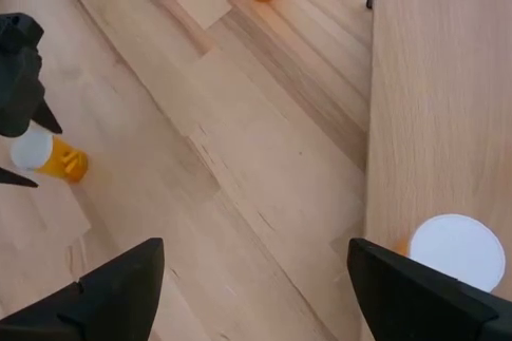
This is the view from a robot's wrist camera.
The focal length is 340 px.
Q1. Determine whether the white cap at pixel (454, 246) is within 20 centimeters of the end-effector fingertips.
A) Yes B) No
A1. A

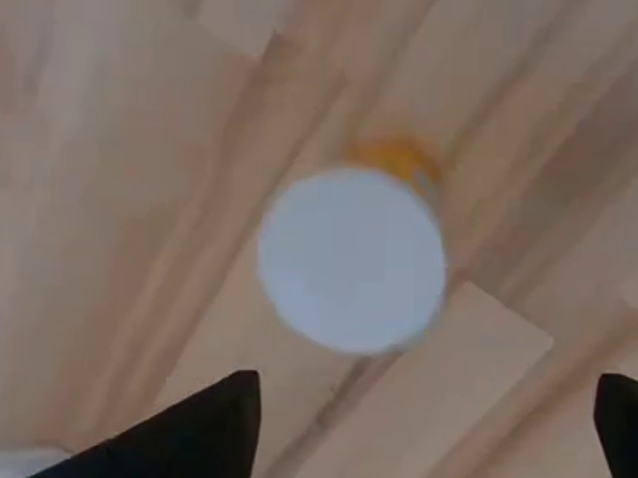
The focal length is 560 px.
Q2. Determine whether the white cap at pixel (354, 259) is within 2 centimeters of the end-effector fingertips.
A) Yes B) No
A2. B

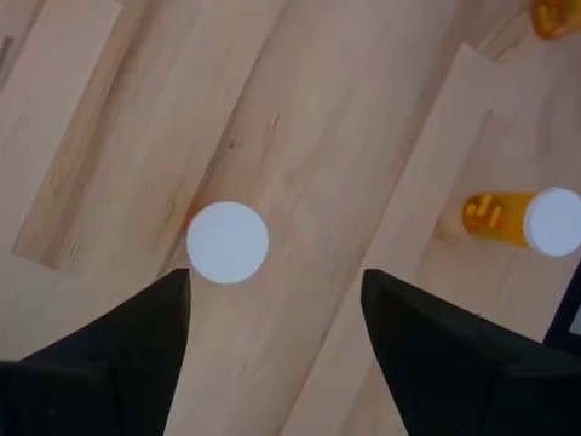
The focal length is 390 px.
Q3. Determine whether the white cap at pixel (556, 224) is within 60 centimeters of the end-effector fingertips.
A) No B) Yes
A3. B

